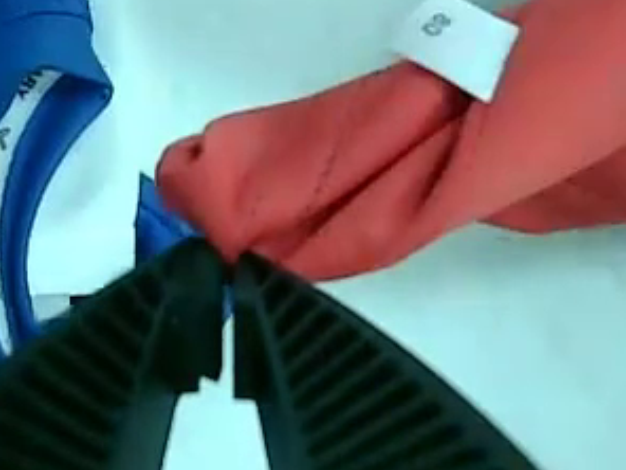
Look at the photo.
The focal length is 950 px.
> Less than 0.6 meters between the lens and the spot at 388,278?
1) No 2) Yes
2
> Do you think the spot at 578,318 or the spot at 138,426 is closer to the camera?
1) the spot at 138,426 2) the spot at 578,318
1
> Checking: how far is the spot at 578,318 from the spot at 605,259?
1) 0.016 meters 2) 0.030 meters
1
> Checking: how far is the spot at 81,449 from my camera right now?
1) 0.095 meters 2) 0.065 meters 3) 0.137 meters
1
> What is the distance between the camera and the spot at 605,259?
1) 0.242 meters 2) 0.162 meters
1
